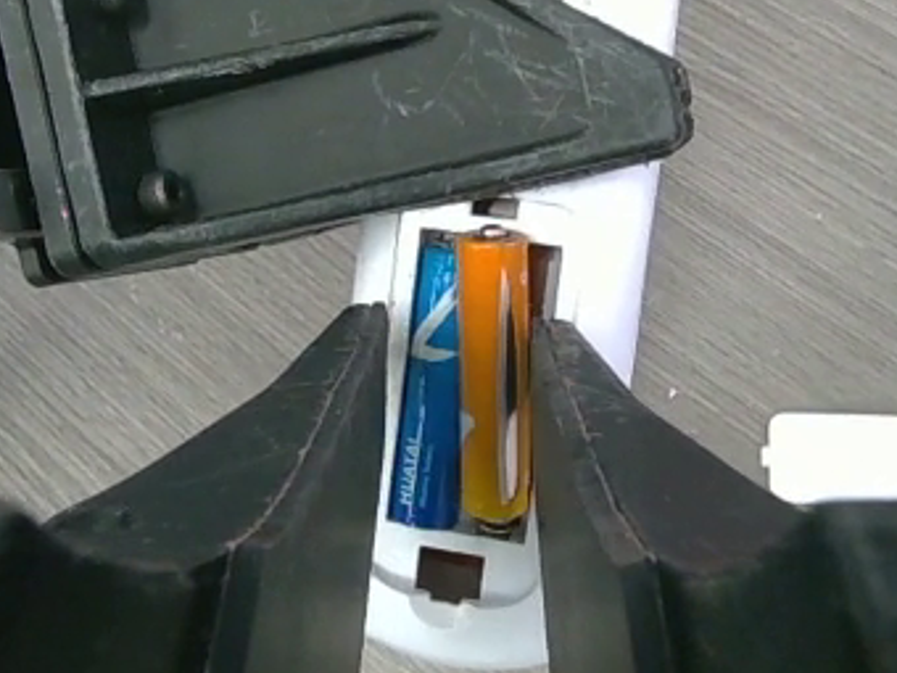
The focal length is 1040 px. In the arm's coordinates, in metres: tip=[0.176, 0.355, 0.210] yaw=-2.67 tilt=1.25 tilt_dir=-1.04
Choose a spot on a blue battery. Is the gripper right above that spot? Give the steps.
Blue battery: pixel (426, 447)
Spot straight below the gripper: (454, 340)
Error right in the picture ≈ -0.004 m
Error up in the picture ≈ -0.015 m
Picture right, in the arm's axes = (cos(yaw), sin(yaw)) = (cos(-2.67), sin(-2.67)) = (-0.891, -0.454)
Picture up, in the arm's axes = (-sin(yaw), cos(yaw)) = (0.454, -0.891)
Move = error right · picture right + error up · picture up = -0.004 · (-0.891, -0.454) + (-0.015) · (0.454, -0.891) = (-0.003, 0.015) m
Target = tip + move = (0.176, 0.355) + (-0.003, 0.015) = (0.173, 0.370) m
Length of the move = √((-0.003)² + 0.015²) = 0.015 m
Lined up (within 0.02 m)? 0.015 < 0.02, so yes
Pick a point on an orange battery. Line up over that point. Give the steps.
Orange battery: pixel (497, 315)
Spot straight below the gripper: (454, 340)
Error right in the picture ≈ 0.007 m
Error up in the picture ≈ 0.003 m
Picture right, in the arm's axes = (cos(yaw), sin(yaw)) = (cos(-2.67), sin(-2.67)) = (-0.891, -0.454)
Picture up, in the arm's axes = (-sin(yaw), cos(yaw)) = (0.454, -0.891)
Move = error right · picture right + error up · picture up = 0.007 · (-0.891, -0.454) + 0.003 · (0.454, -0.891) = (-0.005, -0.006) m
Target = tip + move = (0.176, 0.355) + (-0.005, -0.006) = (0.171, 0.349) m
Length of the move = √((-0.005)² + (-0.006)²) = 0.008 m
Lined up already (within 0.02 m)? 0.008 < 0.02, so yes
